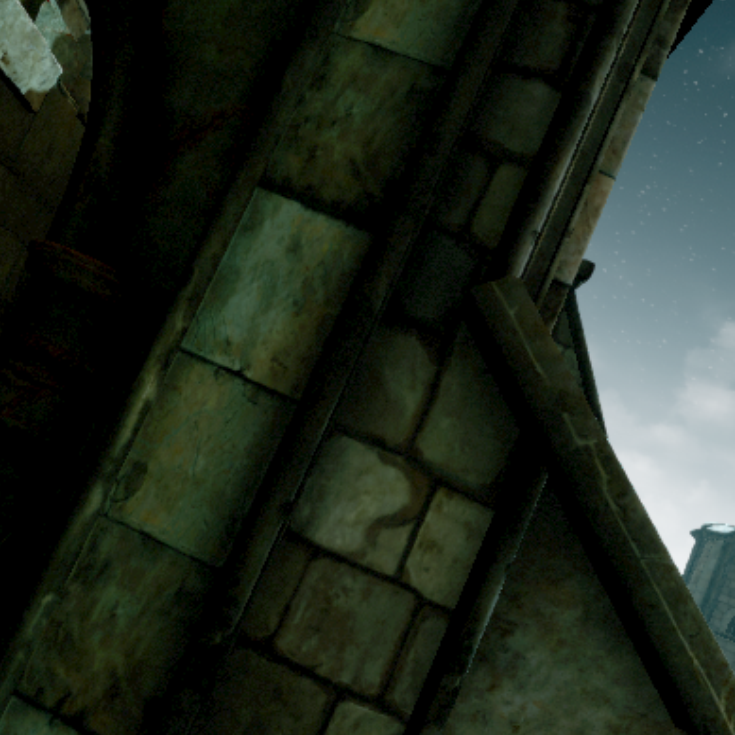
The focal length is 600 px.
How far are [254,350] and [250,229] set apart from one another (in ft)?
1.09

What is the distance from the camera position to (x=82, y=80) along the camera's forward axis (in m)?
5.45

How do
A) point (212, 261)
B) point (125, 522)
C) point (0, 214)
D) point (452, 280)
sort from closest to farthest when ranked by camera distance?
point (125, 522) → point (212, 261) → point (452, 280) → point (0, 214)

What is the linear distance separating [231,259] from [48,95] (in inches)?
180

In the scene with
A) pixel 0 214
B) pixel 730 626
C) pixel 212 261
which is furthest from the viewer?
pixel 730 626

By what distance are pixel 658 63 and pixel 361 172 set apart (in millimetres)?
1044

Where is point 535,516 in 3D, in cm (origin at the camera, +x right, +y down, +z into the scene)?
(40, 38, 157)

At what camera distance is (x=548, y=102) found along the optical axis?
1784mm

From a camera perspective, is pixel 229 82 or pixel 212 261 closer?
pixel 212 261

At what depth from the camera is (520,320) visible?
1.60 m

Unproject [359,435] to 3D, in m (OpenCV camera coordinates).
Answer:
(-0.03, 0.18, 1.59)

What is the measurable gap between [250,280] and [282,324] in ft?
0.49

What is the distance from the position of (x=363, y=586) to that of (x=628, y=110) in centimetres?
160

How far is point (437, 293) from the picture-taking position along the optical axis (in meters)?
1.66

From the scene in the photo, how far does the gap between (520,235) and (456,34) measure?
588 mm

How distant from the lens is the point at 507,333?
159 cm

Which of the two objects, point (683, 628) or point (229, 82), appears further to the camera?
point (229, 82)

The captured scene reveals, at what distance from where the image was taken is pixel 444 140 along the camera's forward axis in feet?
5.45

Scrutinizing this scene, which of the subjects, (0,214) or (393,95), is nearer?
(393,95)

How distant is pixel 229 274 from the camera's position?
5.20 feet

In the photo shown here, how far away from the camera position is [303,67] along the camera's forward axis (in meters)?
1.68

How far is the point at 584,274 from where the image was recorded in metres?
5.84

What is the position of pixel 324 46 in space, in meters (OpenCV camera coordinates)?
(-0.13, -0.89, 1.72)
